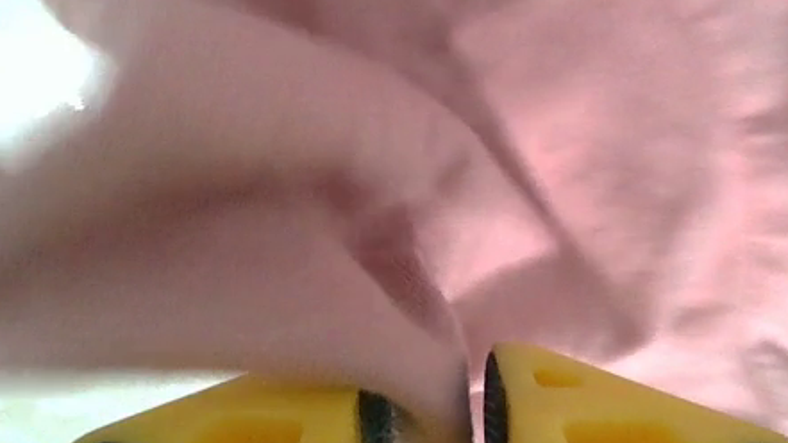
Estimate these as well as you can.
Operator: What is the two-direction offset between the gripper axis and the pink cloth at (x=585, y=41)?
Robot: 0.029m to the right and 0.026m up
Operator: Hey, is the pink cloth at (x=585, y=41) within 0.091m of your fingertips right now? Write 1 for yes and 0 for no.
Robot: 1
